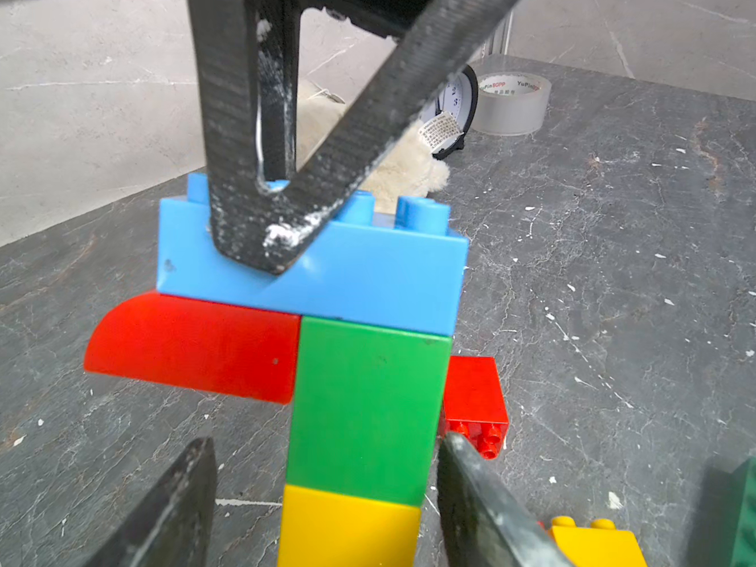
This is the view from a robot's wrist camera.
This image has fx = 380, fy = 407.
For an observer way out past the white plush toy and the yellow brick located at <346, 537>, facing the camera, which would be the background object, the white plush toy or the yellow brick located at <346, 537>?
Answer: the yellow brick
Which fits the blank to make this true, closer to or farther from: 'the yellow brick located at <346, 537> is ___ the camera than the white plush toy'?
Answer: closer to
